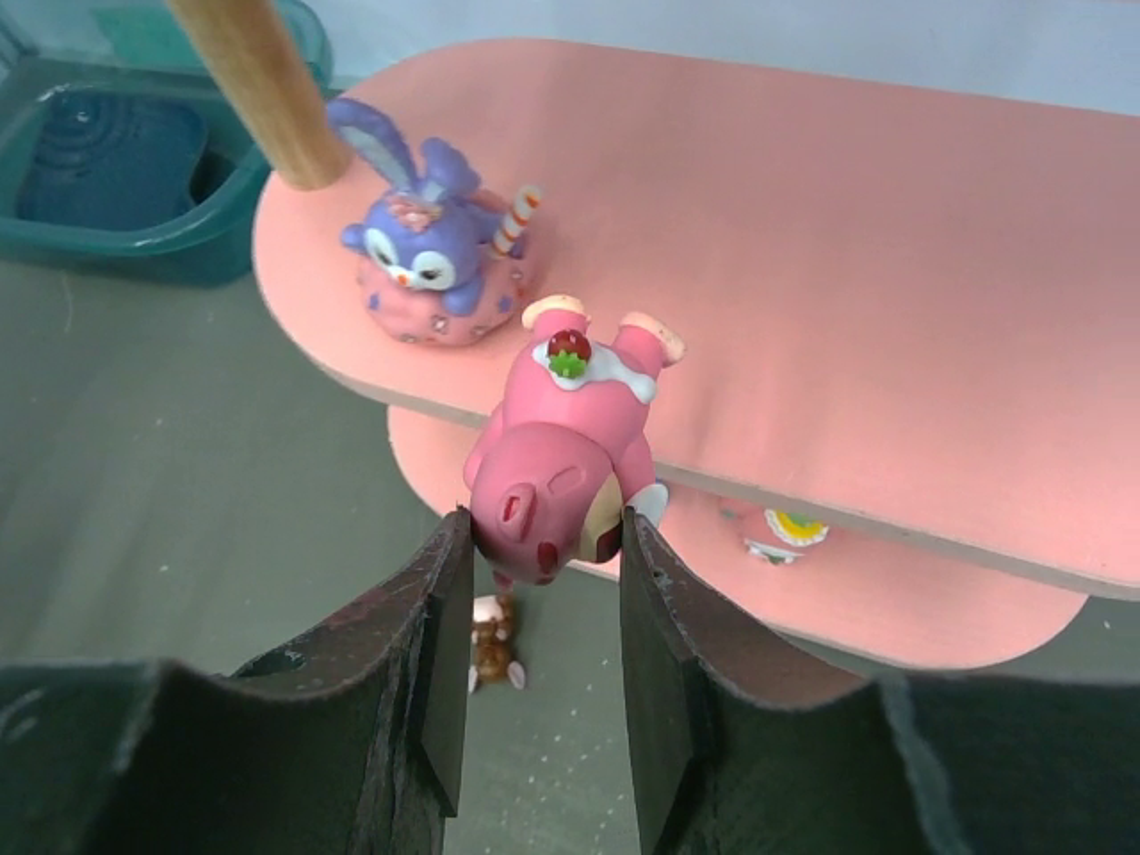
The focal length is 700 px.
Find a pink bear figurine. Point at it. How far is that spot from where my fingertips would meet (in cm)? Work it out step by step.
Where the fingertips would meet: at (552, 528), depth ≈ 14.9 cm
Pink bear figurine: at (560, 458), depth ≈ 14.0 cm
Forward = object depth - fingertip depth = 14.0 - 14.9 = -0.9 cm
Right of the fingertips ≈ 0.2 cm
Down from the fingertips ≈ -1.5 cm
Total distance = √(forward² + right² + down²) = √((-0.9)² + 0.2² + (-1.5)²) = 1.8 cm
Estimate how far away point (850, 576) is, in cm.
35.5
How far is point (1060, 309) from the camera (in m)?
0.221
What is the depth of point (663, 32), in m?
0.514
